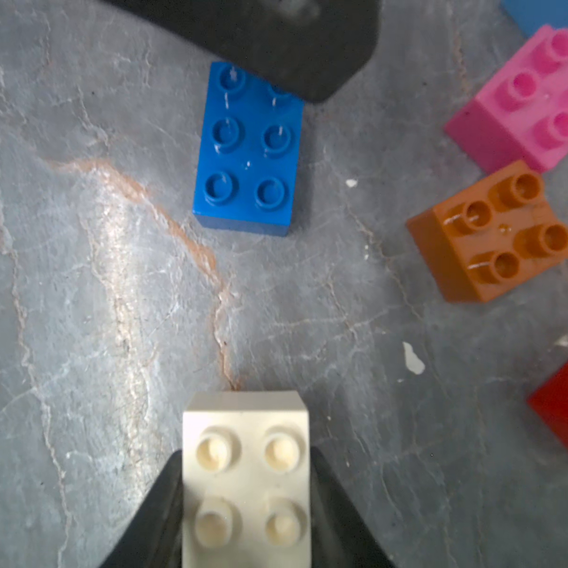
To bring the orange brick @ x=491, y=237 horizontally closer to the blue brick @ x=254, y=115, is moving it rightward in the image the wrong way?
Answer: yes
To approach the orange brick @ x=491, y=237 from its side facing toward the gripper, should you come in from the right or left, in the camera's view?
Answer: left
If y counts upward from the bottom of the image, does max(y of the blue brick @ x=254, y=115, y of the orange brick @ x=491, y=237) equal the y of the blue brick @ x=254, y=115?
Answer: yes
